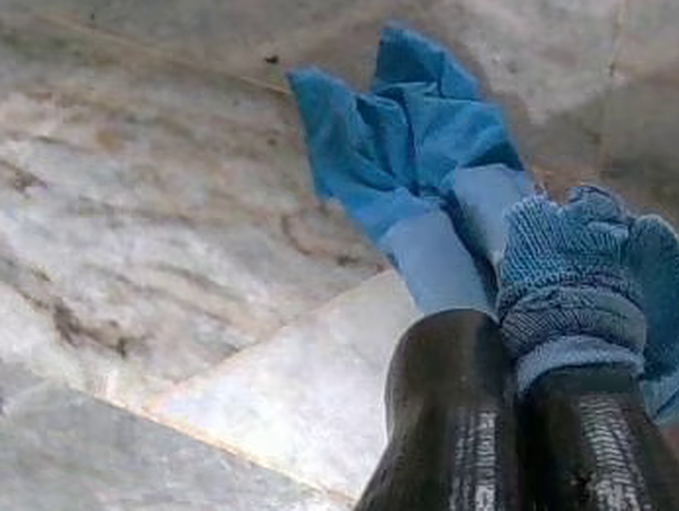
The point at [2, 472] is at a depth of 0.777 metres.
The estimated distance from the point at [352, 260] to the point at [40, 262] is 0.295 metres.
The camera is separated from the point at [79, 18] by 0.749 metres.
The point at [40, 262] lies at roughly 0.763 metres from the camera.
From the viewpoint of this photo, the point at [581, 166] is 0.604 metres away.
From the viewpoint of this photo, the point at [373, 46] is 0.659 metres away.
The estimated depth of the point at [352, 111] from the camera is 0.623 metres.
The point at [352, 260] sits 0.665 metres from the camera.
